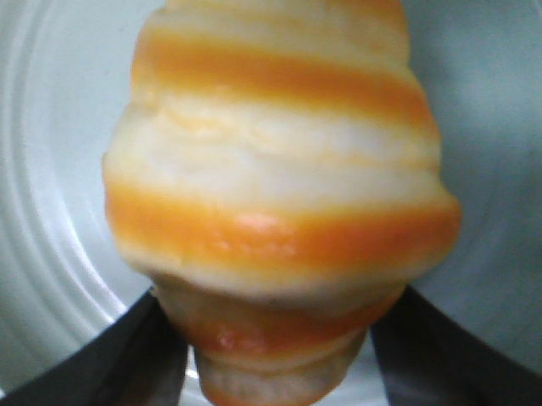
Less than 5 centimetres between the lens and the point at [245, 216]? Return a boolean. false
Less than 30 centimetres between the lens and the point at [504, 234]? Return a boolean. true
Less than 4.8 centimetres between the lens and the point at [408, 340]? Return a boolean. false
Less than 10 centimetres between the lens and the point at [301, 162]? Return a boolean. true
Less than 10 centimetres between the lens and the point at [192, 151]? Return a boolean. true
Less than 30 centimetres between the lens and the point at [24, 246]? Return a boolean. true
